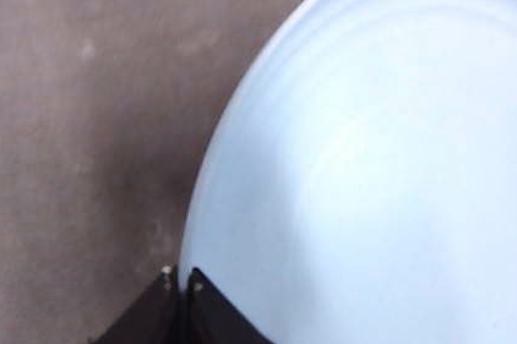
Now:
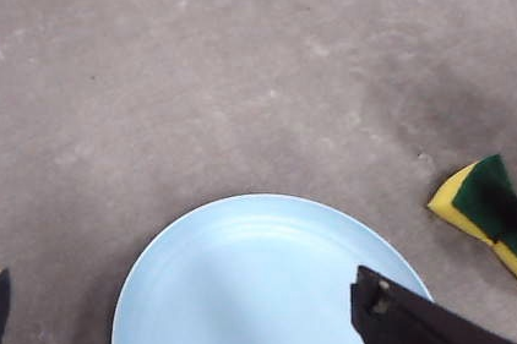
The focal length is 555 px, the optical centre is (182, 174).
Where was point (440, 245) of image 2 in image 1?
out of view
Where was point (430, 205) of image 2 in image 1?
out of view
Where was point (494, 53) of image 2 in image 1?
out of view
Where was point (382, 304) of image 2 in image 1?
on the gripper
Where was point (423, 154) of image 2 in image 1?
out of view
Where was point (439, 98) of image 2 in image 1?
out of view
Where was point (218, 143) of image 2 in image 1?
hidden
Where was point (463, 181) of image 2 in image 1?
out of view
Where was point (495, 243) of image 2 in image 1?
out of view
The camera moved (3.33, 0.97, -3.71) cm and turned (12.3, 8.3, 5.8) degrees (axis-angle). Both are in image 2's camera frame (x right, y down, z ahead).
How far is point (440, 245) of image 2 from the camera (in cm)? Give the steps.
Same point in image 1: out of view, so can't triangulate
Depth ≈ 40.8 cm
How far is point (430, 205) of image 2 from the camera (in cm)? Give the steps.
Same point in image 1: out of view, so can't triangulate
Depth ≈ 42.1 cm
